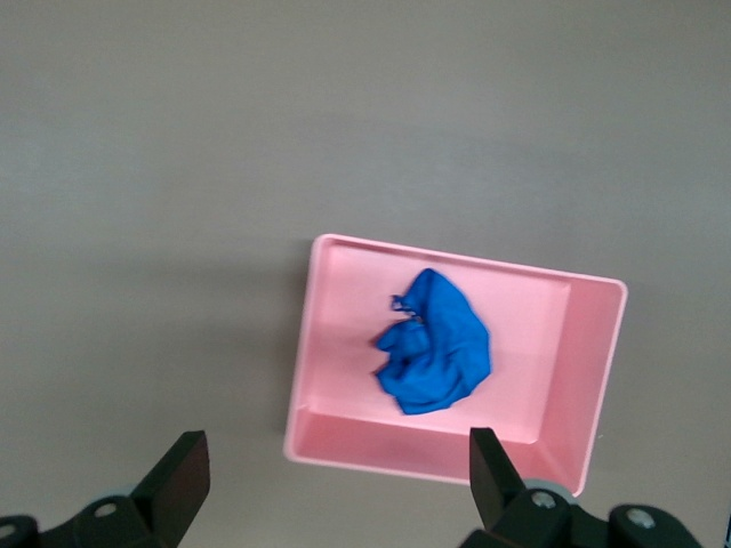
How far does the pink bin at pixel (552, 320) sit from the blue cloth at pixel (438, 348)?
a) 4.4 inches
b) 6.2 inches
b
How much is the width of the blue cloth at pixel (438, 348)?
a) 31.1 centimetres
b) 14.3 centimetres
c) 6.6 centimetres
b
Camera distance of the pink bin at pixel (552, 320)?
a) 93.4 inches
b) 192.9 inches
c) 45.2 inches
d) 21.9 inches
d
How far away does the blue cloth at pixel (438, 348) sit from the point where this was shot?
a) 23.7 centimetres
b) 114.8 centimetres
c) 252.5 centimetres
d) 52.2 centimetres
d
